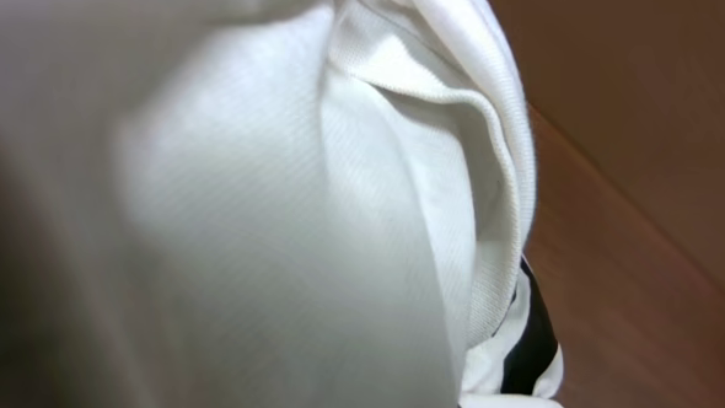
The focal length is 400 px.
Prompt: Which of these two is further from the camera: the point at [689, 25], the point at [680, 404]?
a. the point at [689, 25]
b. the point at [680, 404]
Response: b

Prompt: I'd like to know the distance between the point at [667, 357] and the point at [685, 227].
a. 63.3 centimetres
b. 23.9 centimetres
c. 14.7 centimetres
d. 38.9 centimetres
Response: c

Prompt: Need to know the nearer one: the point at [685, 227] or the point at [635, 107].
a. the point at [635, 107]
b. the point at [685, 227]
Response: a

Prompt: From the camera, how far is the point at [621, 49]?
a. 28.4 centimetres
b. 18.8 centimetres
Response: a

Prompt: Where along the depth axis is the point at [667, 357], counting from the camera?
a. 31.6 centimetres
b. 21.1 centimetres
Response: a

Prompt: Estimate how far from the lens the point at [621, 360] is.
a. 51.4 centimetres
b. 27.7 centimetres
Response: b

